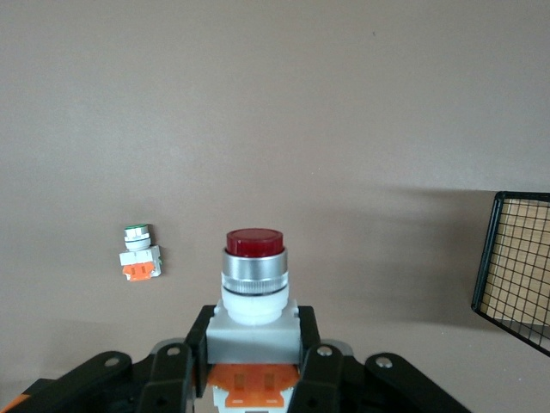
Prompt: What distance separates the green cap from the camera? Reply in plain English.
Response: About 38.1 centimeters from the camera.

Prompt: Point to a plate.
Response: I can't see the plate here.

Prompt: Point to the red cap.
Response: 255,242

Prompt: From where this photo was taken, how far away is the table at 361,331? Reply in plain English.
Response: I'd say 42.7 centimeters.

